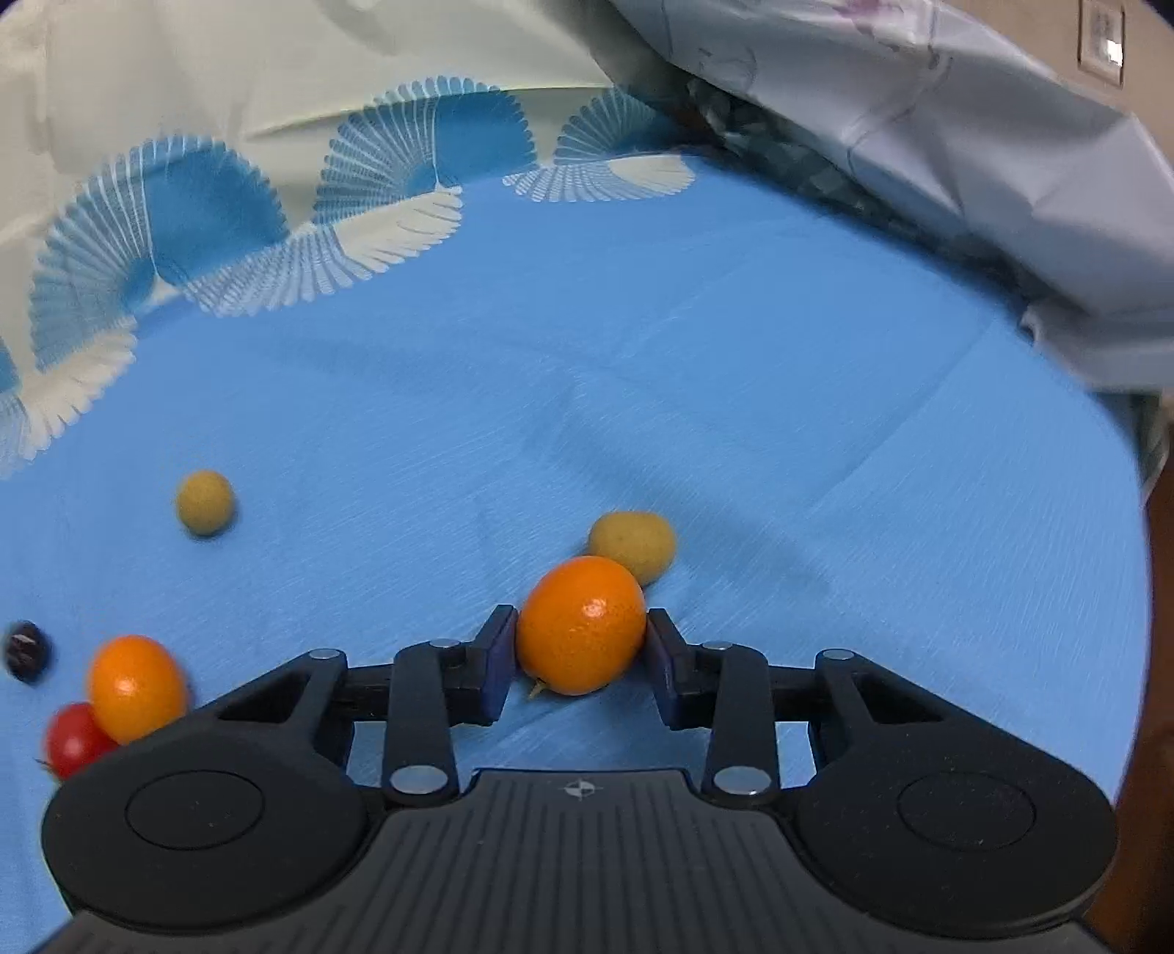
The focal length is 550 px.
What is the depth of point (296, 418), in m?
0.235
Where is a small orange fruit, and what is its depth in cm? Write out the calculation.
Position in the image: (580, 624)
Edges: (545, 682), (621, 566)
Size in pixels = √((621 − 545)² + (682 − 566)²) = 139 px
True size ≈ 3.4 cm
Distance from the camera = focal length × true size / size in pixels = 550 × 3.4 / 139 = 13.5 cm
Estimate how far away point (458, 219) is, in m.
0.416
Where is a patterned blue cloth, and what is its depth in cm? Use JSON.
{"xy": [866, 465], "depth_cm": 21.1}
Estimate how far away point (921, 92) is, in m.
0.347
